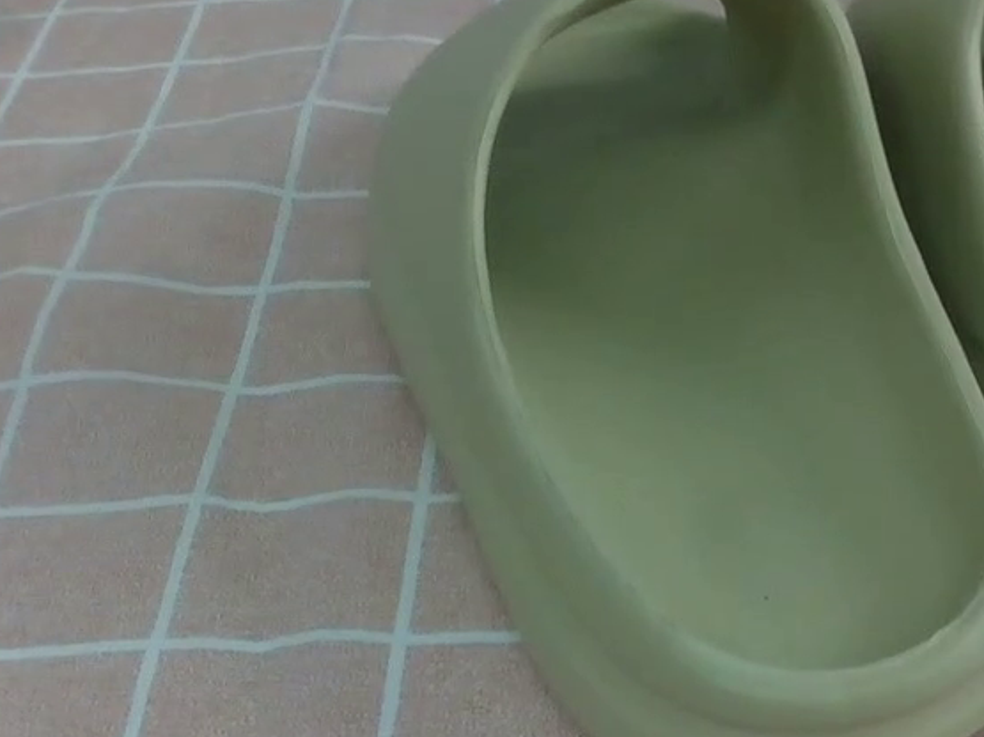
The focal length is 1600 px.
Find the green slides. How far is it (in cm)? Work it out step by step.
Location: (726, 383)
Opposite edges: (450, 471), (935, 294)
Size in pixels = √((935 - 450)² + (471 - 294)²) = 516 px
True size ≈ 9.6 cm
Distance from the camera = focal length · true size / size in pixels = 1600 · 9.6 / 516 = 29.8 cm
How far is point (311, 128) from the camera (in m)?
0.445
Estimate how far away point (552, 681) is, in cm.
28.2
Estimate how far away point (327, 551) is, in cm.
32.2
